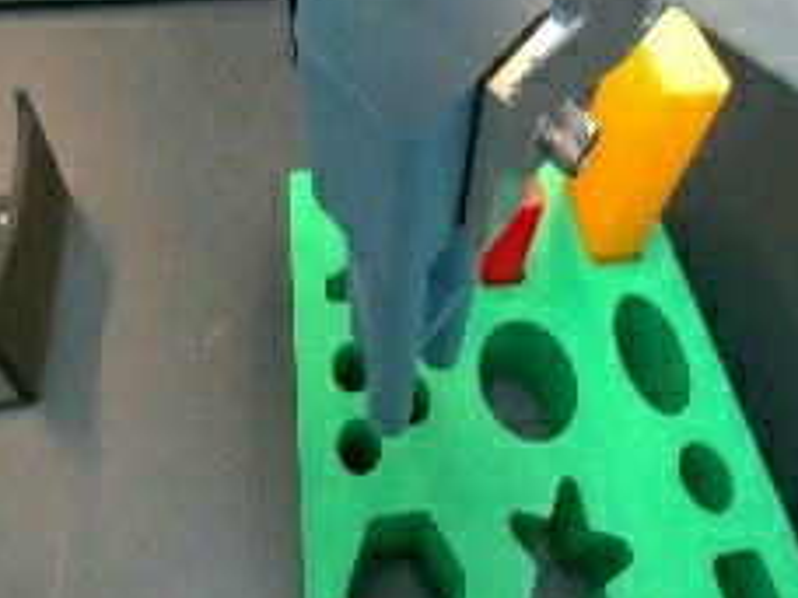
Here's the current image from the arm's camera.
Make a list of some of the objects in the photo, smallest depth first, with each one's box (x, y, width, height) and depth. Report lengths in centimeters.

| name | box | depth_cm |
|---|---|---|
| yellow block | [567, 7, 165, 255] | 25.8 |
| red block | [480, 178, 66, 109] | 29.8 |

